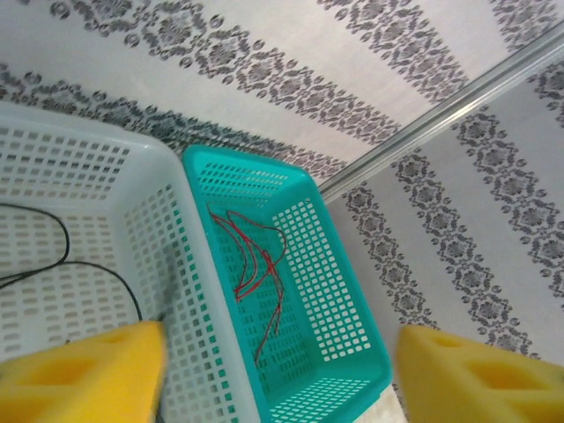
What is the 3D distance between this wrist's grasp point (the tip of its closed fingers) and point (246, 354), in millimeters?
253

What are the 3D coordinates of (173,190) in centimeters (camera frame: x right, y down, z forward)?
(-11.1, -2.6, 37.5)

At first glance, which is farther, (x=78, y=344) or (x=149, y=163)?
(x=149, y=163)

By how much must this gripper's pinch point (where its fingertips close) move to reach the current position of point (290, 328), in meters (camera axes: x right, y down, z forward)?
(0.021, 0.140, 0.438)

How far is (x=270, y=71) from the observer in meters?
0.423

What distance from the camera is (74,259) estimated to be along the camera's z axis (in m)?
0.354

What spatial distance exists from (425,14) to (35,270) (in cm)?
51.7

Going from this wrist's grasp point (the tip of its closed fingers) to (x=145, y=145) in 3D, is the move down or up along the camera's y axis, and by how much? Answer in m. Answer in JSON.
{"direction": "up", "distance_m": 0.107}

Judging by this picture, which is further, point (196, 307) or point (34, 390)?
point (196, 307)

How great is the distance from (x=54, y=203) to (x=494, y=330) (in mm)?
704

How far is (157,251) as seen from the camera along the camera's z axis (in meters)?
0.374

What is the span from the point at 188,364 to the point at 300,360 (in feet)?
0.750

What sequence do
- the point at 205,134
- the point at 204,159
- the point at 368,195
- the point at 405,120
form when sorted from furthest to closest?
the point at 368,195 > the point at 405,120 > the point at 205,134 > the point at 204,159

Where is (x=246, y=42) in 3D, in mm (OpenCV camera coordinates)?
(-32, -184, 369)

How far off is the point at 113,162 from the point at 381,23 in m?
0.348

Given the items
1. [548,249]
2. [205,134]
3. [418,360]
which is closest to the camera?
[418,360]

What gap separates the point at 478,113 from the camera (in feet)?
2.062

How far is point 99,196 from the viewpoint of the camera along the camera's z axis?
389 millimetres

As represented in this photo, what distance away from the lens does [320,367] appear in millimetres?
526

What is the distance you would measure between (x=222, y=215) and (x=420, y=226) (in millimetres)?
405

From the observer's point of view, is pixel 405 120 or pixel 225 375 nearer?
pixel 225 375

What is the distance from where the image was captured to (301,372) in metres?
0.504

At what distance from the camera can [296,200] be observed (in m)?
0.592

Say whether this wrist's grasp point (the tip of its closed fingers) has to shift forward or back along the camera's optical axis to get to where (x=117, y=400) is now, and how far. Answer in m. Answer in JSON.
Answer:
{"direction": "back", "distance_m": 0.023}

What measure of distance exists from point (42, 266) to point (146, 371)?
1.022 ft

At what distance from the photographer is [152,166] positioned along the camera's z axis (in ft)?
1.245

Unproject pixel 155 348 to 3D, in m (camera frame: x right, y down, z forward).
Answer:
(-0.032, 0.035, 0.091)
